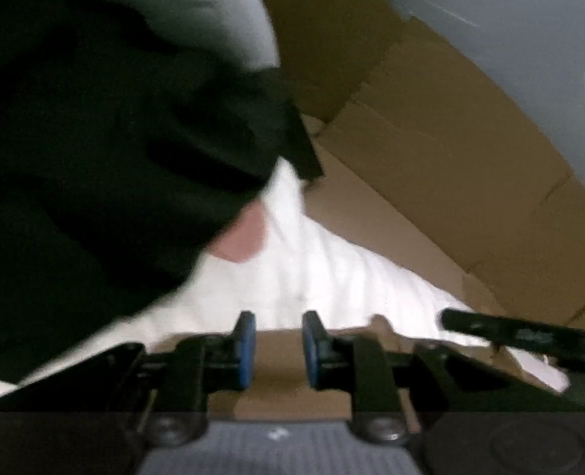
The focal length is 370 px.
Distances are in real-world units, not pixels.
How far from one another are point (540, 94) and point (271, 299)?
0.450 m

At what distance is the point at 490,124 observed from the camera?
421mm

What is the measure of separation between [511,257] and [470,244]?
71 mm

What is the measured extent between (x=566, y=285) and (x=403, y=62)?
0.424m

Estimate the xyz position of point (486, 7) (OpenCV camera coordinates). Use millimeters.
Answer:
(255, -294, 365)

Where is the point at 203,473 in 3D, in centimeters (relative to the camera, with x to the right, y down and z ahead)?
(-1.3, 3.6, 4.7)

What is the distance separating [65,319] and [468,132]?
482 millimetres

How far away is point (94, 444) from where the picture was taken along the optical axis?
50 millimetres

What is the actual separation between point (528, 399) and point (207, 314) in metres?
0.178

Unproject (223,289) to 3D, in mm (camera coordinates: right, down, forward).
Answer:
(-41, 32, 220)

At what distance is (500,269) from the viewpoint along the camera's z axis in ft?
1.692

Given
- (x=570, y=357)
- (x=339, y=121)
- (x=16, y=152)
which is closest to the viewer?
(x=16, y=152)

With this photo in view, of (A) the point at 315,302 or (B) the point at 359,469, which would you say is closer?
(B) the point at 359,469

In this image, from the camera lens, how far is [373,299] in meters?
0.316

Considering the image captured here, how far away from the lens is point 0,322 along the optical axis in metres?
0.143

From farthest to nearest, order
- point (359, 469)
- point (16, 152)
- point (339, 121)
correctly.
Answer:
point (339, 121), point (16, 152), point (359, 469)

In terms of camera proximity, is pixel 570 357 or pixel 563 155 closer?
pixel 570 357

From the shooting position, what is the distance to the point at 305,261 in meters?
0.268

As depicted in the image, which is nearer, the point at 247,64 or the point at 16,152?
the point at 16,152

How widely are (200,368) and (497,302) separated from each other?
0.537 m

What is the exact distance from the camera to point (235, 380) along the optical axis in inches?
3.72

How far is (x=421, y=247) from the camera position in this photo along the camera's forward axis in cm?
47.6

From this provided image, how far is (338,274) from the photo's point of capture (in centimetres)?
30.5
